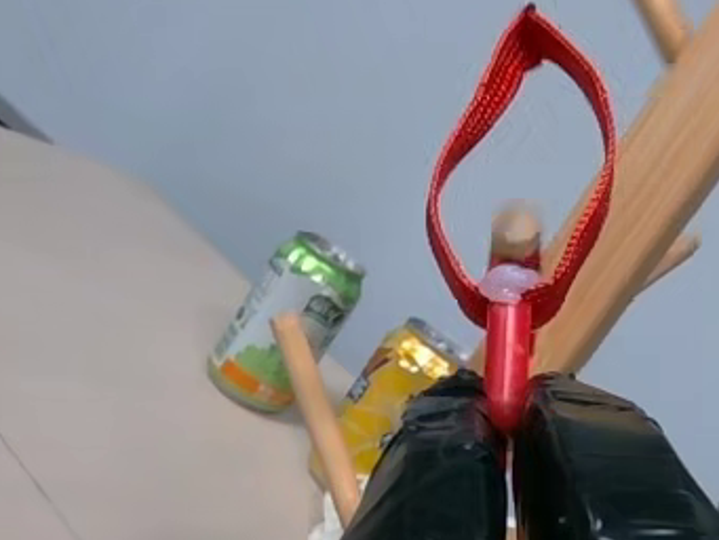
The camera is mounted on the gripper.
Pixel <665, 85> and pixel <110, 465>: which of them is farther from the lens?
Pixel <110, 465>.
Pixel <332, 264> and pixel <129, 530>: which of them is farther from the lens?
Pixel <332, 264>.
How far away does pixel <521, 380> sit from the point where this was shot?
93 mm.
